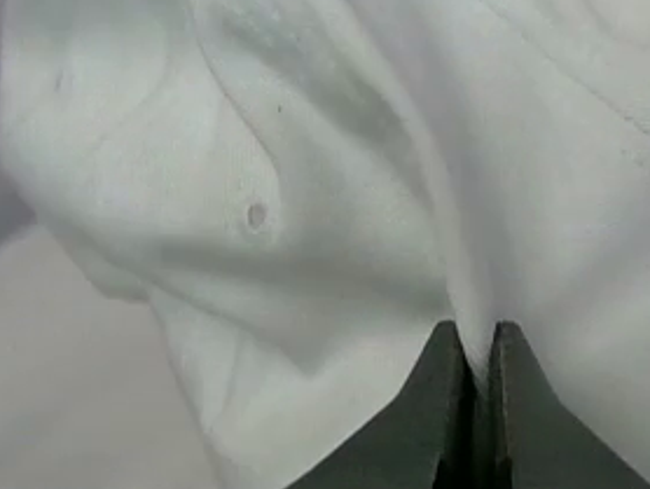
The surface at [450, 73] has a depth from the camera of 16 centimeters.
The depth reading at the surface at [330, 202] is 16 centimeters.
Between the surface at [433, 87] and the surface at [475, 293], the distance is 4 centimeters.
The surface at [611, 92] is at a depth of 16 centimeters.
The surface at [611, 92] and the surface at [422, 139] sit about 4 centimeters from each other.
